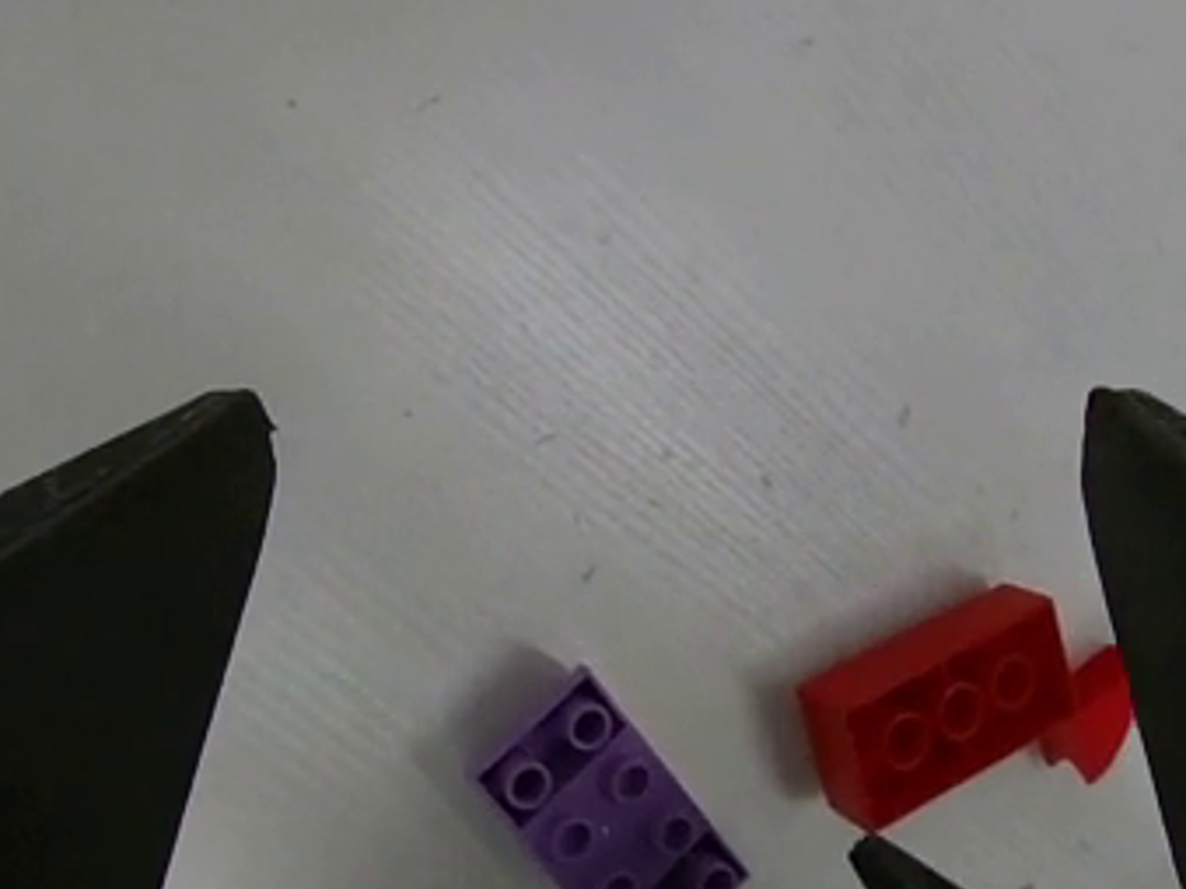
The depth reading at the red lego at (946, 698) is 12 in.
